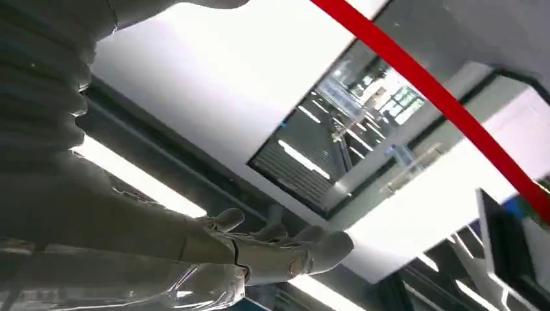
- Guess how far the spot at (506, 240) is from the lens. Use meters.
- The distance between the lens and the spot at (506, 240) is 0.831 meters.
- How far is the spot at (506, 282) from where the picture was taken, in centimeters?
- The estimated depth of the spot at (506, 282) from the camera is 75.2 centimeters.
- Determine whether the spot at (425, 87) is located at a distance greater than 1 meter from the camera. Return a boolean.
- false
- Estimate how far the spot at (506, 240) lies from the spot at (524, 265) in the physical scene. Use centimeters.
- The segment joining the spot at (524, 265) and the spot at (506, 240) has a length of 7.4 centimeters.
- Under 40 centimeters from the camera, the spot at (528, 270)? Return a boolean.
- false
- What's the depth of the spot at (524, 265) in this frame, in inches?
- Along the camera's viewing axis, the spot at (524, 265) is 31.1 inches out.
